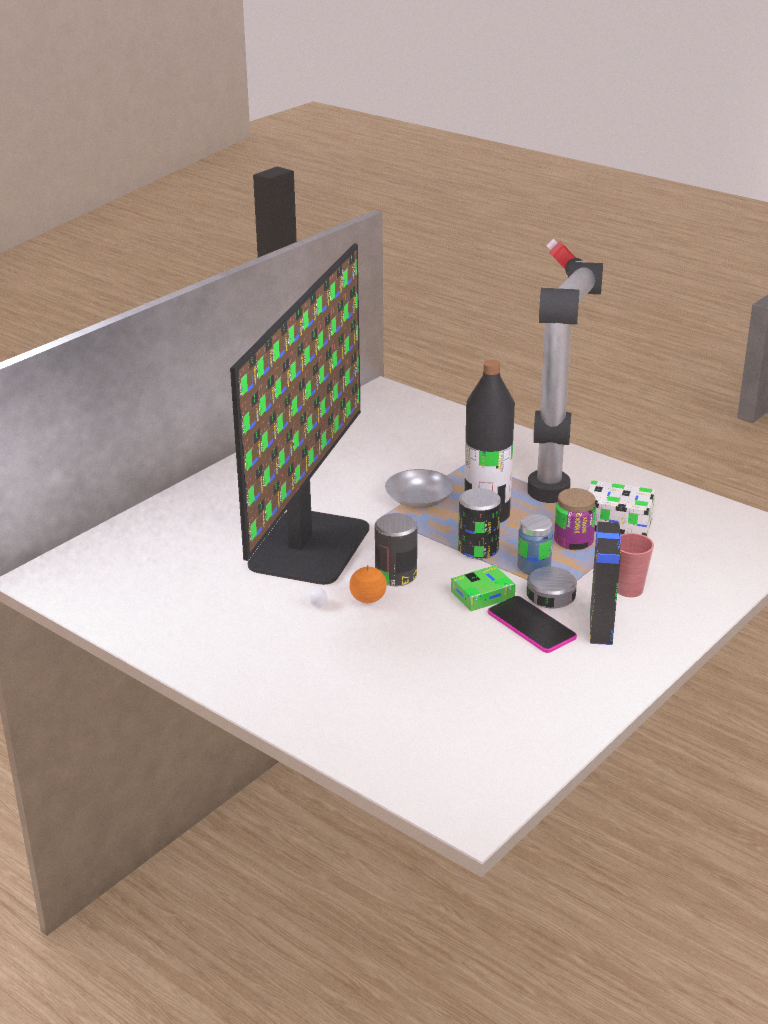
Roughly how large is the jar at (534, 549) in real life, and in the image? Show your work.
Real span ≈ 9.8 cm
Endpoints: (533, 570), (536, 514)
Span in pixels = √((536 − 533)² + (570 − 514)²) = 56 px
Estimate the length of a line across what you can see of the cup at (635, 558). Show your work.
Real span ≈ 10.7 cm
Endpoints: (634, 596), (637, 534)
Span in pixels = √((637 − 634)² + (596 − 534)²) = 62 px
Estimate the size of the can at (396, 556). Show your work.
Real span ≈ 12.6 cm
Endpoints: (396, 513), (396, 585)
Span in pixels = 585 − 513 = 72 px
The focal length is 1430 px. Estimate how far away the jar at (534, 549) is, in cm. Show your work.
Distance = focal length × real span / span in pixels = 1430 × 9.8 / 56 = 250.3 cm
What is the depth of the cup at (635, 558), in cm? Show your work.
Distance = focal length × real span / span in pixels = 1430 × 10.7 / 62 = 246.8 cm
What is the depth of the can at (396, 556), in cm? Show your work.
Distance = focal length × real span / span in pixels = 1430 × 12.6 / 72 = 250.2 cm
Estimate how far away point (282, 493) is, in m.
2.42
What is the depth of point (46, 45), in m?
6.31
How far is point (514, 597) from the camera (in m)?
2.46
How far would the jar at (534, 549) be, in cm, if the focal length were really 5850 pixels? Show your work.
Distance = focal length × real span / span in pixels = 5850 × 9.8 / 56 = 1023.8 cm
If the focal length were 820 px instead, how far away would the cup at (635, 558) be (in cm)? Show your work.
Distance = focal length × real span / span in pixels = 820 × 10.7 / 62 = 141.5 cm
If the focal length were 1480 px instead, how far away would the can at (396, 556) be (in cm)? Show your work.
Distance = focal length × real span / span in pixels = 1480 × 12.6 / 72 = 259.0 cm
